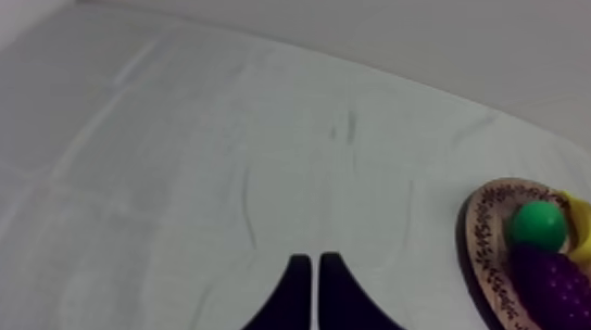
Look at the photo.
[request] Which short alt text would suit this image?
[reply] Dark gripper tips over a pale surface, with a patterned plate of colourful items at the right edge.
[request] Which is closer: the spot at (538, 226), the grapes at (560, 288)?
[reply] the grapes
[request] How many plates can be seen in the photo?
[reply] One plate
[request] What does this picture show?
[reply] A pale, mostly empty surface with a dark gripper at the bottom edge and, on the right, a patterned brown plate holding a green round object, a bumpy purple object and something yellow.
